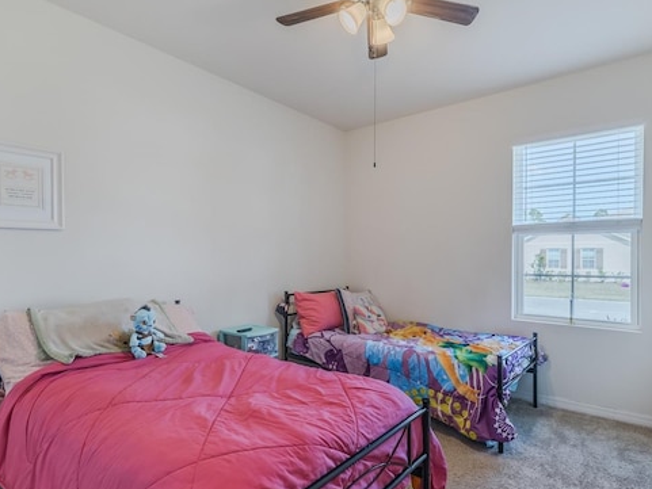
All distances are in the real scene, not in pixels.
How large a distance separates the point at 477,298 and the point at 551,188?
1128 millimetres

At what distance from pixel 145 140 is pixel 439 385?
2.66 meters

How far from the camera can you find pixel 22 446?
1649mm

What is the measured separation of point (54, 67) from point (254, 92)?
4.82 feet

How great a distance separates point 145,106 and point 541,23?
8.78 feet

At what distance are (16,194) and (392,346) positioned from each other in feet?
8.30

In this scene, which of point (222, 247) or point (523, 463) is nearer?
point (523, 463)

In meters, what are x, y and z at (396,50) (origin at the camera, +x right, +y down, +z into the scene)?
(0.51, -1.36, 2.69)

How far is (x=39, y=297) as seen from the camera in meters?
2.36

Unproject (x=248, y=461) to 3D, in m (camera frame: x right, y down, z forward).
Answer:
(-0.22, 0.63, 1.11)

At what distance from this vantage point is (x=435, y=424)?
2741mm

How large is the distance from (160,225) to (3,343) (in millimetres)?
1135

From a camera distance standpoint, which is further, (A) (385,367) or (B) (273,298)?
(B) (273,298)

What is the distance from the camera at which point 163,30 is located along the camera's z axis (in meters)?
2.66

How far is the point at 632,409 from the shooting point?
8.42 ft

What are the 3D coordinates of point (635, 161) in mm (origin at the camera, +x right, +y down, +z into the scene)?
(2305, -616, 2649)

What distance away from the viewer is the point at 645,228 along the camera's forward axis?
2550 millimetres

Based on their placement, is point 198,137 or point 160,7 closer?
point 160,7

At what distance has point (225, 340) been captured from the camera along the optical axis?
318cm

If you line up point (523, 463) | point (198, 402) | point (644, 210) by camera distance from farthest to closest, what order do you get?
point (644, 210) → point (523, 463) → point (198, 402)

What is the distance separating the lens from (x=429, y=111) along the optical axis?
12.3ft

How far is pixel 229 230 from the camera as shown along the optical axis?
3326 mm

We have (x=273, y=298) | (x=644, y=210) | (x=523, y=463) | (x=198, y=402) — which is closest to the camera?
(x=198, y=402)
